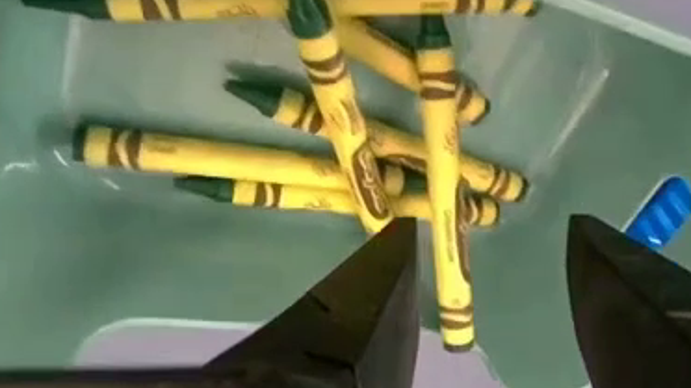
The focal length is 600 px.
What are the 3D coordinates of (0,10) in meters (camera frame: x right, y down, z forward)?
(-0.064, -0.035, 0.123)

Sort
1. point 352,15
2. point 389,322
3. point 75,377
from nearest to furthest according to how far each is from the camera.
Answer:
point 75,377
point 389,322
point 352,15

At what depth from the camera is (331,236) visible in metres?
0.177

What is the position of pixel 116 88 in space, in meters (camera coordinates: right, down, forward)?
(-0.051, -0.024, 0.145)

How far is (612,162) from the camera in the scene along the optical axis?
0.159m

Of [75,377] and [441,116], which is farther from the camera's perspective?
[441,116]

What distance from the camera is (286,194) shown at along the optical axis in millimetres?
167

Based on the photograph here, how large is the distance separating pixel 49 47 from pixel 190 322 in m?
0.067

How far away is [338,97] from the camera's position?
0.132 metres

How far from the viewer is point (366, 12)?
0.127 m

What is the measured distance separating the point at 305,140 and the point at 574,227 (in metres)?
0.082

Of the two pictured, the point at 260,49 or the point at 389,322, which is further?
the point at 260,49

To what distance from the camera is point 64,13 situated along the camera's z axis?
0.132 metres

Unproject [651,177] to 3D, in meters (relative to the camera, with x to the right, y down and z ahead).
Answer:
(0.078, -0.004, 0.147)

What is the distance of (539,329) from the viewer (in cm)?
16.4

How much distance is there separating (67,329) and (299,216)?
64 millimetres

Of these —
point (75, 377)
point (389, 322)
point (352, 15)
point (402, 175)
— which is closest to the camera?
point (75, 377)

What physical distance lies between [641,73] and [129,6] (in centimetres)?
12.0

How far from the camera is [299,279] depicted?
0.164 m

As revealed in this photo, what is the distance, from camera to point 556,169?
17.6 cm

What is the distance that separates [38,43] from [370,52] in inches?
2.69

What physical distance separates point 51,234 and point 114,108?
3.1 centimetres

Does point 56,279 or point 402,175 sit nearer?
point 56,279
